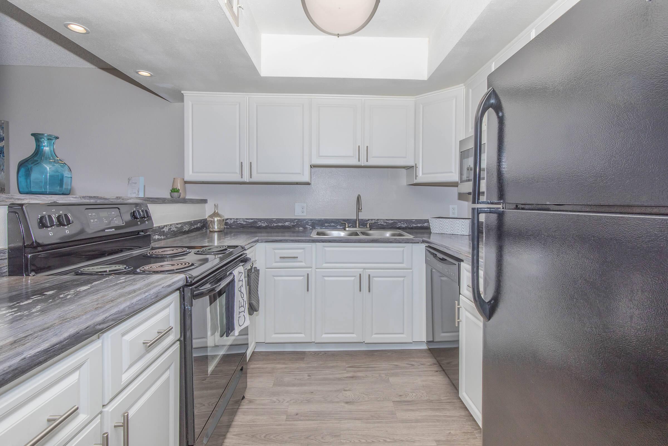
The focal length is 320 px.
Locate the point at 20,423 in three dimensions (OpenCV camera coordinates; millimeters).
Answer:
(-509, 325, 516)

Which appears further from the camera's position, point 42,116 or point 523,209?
point 42,116

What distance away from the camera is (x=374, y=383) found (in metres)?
2.00

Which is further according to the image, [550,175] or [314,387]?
[314,387]

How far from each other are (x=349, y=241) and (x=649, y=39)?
198 centimetres

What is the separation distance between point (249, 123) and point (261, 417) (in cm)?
214

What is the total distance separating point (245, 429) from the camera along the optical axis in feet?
5.22

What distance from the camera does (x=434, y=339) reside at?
7.12 ft

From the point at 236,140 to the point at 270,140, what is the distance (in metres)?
0.29

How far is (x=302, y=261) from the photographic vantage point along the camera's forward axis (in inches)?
94.3

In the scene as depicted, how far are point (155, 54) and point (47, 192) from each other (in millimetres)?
1152

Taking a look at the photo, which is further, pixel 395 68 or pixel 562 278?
pixel 395 68

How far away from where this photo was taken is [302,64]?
234 centimetres

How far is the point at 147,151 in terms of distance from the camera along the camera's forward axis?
299 cm

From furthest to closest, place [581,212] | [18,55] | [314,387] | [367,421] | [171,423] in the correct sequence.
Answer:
[18,55], [314,387], [367,421], [171,423], [581,212]

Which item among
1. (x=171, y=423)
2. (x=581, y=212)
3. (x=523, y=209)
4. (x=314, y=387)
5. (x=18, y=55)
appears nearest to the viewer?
(x=581, y=212)

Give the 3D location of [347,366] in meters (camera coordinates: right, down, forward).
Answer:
(0.09, 1.00, 2.22)

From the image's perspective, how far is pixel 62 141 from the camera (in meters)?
2.93

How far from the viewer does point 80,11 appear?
158cm

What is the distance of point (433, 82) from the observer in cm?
242

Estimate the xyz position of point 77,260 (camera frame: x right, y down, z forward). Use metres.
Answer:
(-0.99, 0.14, 1.22)

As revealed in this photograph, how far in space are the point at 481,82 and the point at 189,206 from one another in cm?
242

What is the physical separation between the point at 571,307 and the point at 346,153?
2231 millimetres
